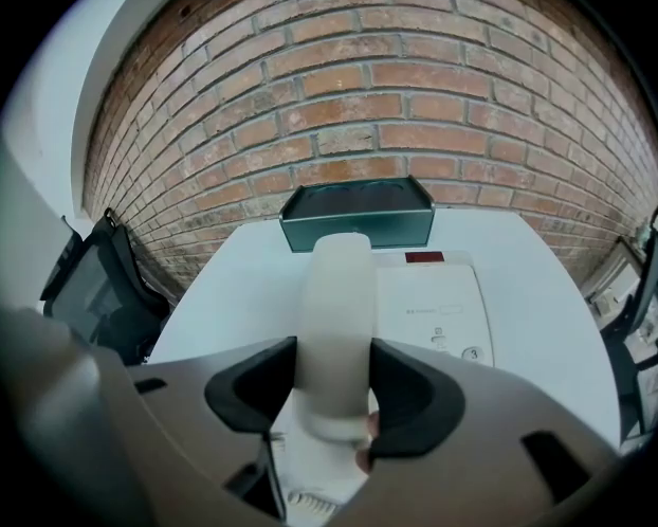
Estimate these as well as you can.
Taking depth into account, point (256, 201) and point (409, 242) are 38.7 centimetres apart.
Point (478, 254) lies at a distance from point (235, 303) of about 42.8 centimetres.
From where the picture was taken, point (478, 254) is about 21.9 centimetres away.
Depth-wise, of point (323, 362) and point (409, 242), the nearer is point (323, 362).
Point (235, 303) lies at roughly 24.2 centimetres from the camera.
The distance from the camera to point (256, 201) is 39.6 centimetres.
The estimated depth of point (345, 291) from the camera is 10.5 centimetres.
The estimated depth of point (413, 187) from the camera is 26.3 centimetres.
